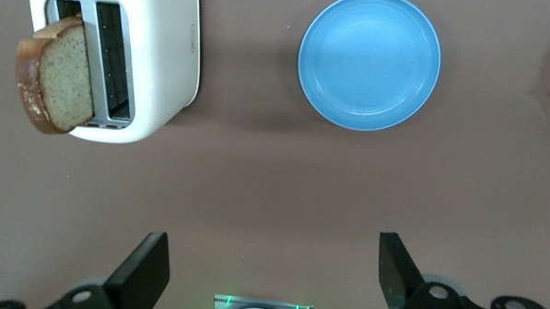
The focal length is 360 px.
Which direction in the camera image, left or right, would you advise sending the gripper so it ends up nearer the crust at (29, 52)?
Left
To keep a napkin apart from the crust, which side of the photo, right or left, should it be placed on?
Right
